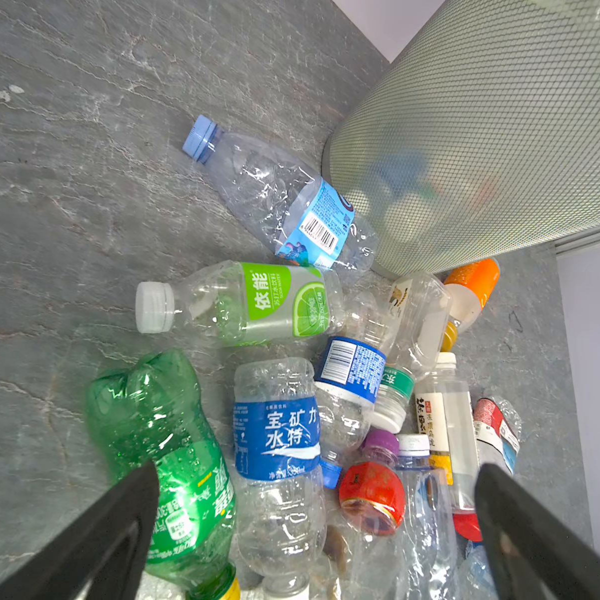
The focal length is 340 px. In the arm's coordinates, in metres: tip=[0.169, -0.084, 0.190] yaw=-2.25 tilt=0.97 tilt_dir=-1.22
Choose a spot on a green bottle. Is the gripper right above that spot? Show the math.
Green bottle: at (143, 411)
Going straight down, the gripper lands at: (170, 453)
Gap right in the image ~ -0.018 m
Gap up in the image ~ 0.020 m
Image right, in the arm's axes = (cos(yaw), sin(yaw)) = (cos(-2.25), sin(-2.25)) = (-0.628, -0.778)
Image up, in the arm's axes = (-sin(yaw), cos(yaw)) = (0.778, -0.628)
Move = gap right * image right + gap up * image up = -0.018 * (-0.628, -0.778) + 0.020 * (0.778, -0.628) = (0.027, 0.001) m
Goal = tip + move = (0.169, -0.084) + (0.027, 0.001) = (0.196, -0.083) m
Length of the move = sqrt(0.027**2 + 0.001**2) = 0.027 m
Lined up (within 0.02 m)? 0.027 >= 0.02, so no
